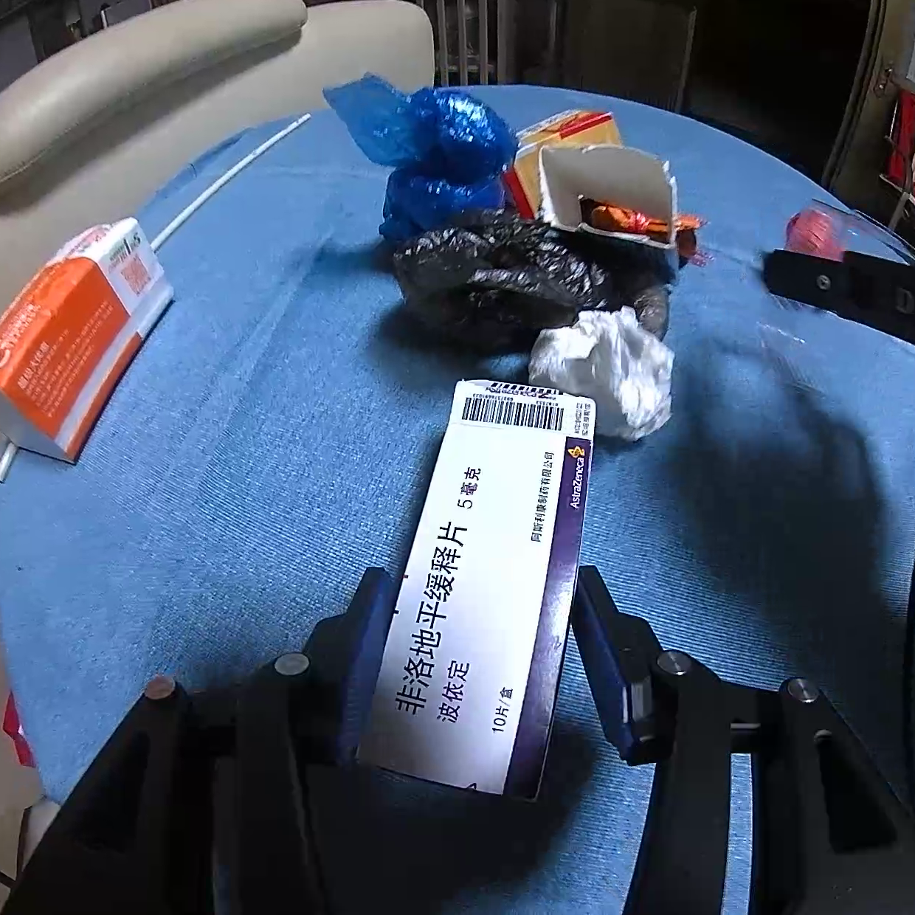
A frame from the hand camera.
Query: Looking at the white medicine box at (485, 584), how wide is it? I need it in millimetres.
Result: 43
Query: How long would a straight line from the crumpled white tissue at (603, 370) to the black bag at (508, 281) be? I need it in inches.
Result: 1.7
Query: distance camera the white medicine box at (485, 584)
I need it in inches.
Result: 4.4
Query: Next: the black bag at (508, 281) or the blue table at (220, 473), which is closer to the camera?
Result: black bag
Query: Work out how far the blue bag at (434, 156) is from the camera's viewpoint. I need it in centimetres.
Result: 17.2
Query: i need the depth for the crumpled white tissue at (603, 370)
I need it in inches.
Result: 5.6
